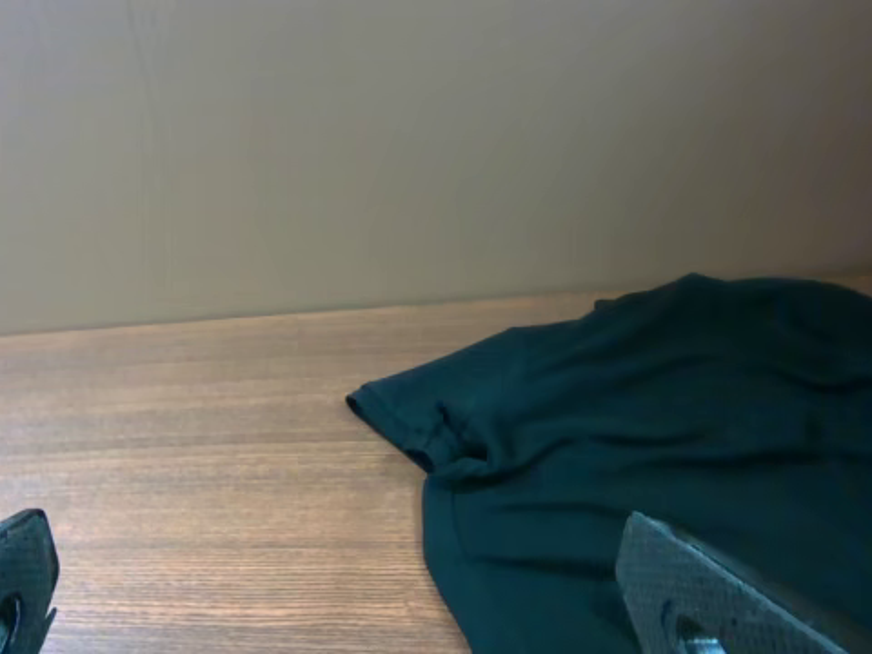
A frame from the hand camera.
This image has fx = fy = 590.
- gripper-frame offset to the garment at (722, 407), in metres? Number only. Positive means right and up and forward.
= [+0.253, -0.147, +0.271]
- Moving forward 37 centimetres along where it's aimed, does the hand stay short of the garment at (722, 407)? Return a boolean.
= false
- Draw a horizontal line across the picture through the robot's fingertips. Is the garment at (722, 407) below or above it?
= above
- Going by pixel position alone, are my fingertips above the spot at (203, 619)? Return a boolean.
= true
